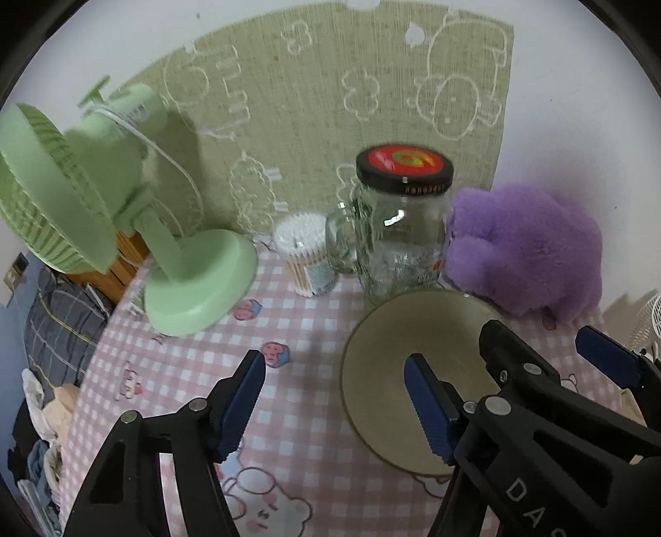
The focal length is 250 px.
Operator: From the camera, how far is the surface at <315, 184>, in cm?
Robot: 27.1
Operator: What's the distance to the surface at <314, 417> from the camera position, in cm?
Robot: 18.7
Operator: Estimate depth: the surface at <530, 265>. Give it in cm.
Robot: 18.4
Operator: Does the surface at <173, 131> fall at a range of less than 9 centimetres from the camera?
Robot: no
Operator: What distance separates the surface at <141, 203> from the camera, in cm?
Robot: 18.3
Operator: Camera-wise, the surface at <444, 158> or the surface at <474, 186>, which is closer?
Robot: surface at <444, 158>
